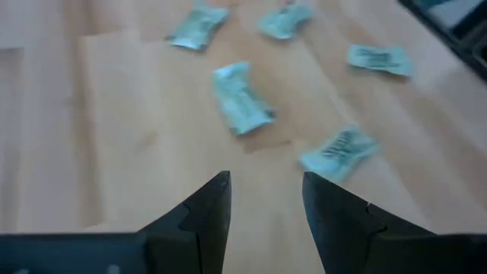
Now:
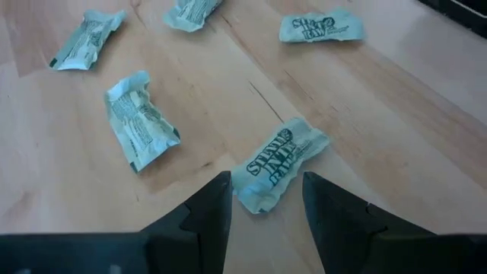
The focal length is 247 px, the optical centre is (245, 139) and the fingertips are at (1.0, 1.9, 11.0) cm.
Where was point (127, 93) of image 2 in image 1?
[232, 76]
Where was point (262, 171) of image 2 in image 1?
[332, 157]
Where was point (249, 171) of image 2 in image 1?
[322, 154]
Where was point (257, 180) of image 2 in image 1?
[328, 162]
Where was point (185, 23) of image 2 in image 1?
[275, 30]
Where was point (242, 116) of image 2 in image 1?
[315, 114]
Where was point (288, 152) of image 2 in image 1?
[351, 148]
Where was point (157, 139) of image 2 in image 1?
[254, 115]
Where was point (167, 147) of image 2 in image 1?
[261, 122]
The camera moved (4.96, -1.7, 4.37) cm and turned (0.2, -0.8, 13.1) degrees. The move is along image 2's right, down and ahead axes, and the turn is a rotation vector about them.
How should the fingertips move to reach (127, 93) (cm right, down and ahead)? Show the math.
Same point in image 1: (232, 76)
Lens distortion: small
Corrected for the turn = (232, 76) rotated by (-0.2, 0.8, -13.1) degrees = (222, 81)
Shift in x = 222 - 127 = 95 px
Pixels from centre = 222 - 245 = -23 px
Depth = (focal length × move right - pixels from centre × move ahead) / shift = (247 × 4.96 - (-23) × 4.37) / 95 = (1225.12 - (-100.51)) / 95 = 1325.63 / 95 = 14.0 cm
Right of the camera = (x - centre x) × depth / focal length = (127 - 245) × 14.0 / 247 = -6.7 cm
Down from the camera = (y - centre y) × depth / focal length = (93 - 139) × 14.0 / 247 = -2.6 cm
Offset = (right, down, depth) - fingertips = (-6.7, -2.6, 14.0) - (1.0, 1.9, 11.0) = (-7.7, -4.5, 3.0) cm
Would closing now pinch that exact spot? no
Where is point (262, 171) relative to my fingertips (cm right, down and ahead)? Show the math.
Same point in image 1: (332, 157)
Lens distortion: small
Corrected for the turn = (332, 157) rotated by (-0.2, 0.8, -13.1) degrees = (338, 137)
Shift in x = 338 - 262 = 76 px
Pixels from centre = 338 - 245 = 93 px
Depth = (focal length × move right - pixels from centre × move ahead) / shift = (247 × 4.96 - 93 × 4.37) / 76 = (1225.12 - 406.41) / 76 = 818.71 / 76 = 10.8 cm
Right of the camera = (x - centre x) × depth / focal length = (262 - 245) × 10.8 / 247 = 0.7 cm
Down from the camera = (y - centre y) × depth / focal length = (171 - 139) × 10.8 / 247 = 1.4 cm
Offset = (right, down, depth) - fingertips = (0.7, 1.4, 10.8) - (1.0, 1.9, 11.0) = (-0.3, -0.5, -0.2) cm
Would closing now pinch that exact spot? yes
